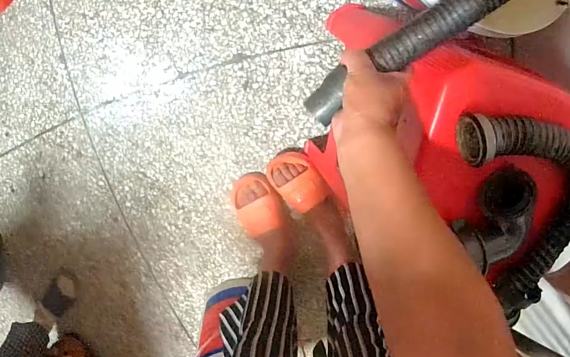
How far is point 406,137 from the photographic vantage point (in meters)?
0.400

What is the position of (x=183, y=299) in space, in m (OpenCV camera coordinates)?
(-0.303, 0.337, 1.035)

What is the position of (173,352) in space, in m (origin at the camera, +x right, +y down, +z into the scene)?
(-0.397, 0.565, 1.151)

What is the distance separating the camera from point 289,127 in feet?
2.778

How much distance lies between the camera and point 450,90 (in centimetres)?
34.6

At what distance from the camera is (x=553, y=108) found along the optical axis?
13.45 inches

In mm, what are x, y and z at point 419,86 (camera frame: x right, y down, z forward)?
(146, -107, 400)

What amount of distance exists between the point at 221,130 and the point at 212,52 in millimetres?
175

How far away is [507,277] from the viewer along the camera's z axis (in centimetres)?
39.5

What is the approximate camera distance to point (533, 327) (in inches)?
34.53

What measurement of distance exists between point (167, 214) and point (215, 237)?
0.138 m

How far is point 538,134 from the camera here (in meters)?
0.321

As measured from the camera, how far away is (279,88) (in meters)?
0.808

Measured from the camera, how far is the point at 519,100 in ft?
1.093
